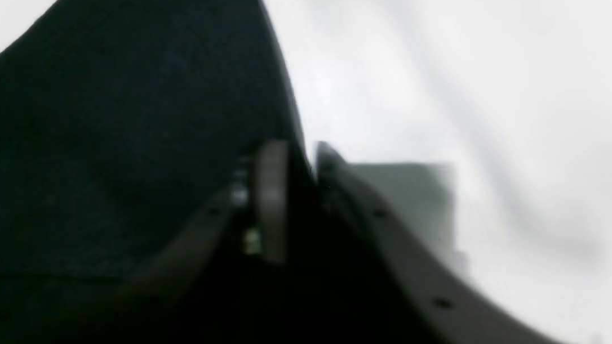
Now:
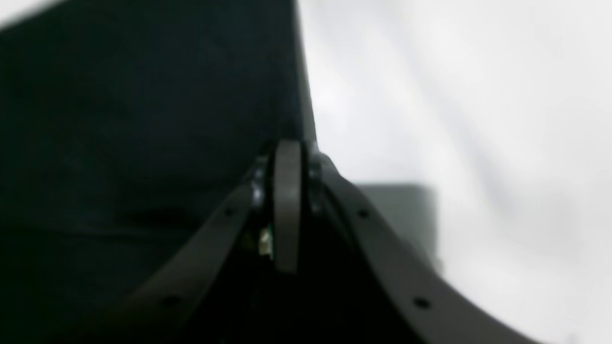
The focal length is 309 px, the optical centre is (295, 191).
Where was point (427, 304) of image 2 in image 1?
on the gripper
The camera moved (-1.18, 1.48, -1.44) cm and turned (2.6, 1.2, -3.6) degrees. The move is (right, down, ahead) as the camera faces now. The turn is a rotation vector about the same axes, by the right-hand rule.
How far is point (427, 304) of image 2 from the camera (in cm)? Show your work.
Same point in image 1: it moves with the camera, so can't triangulate
Depth by eye ~ 5.7 cm
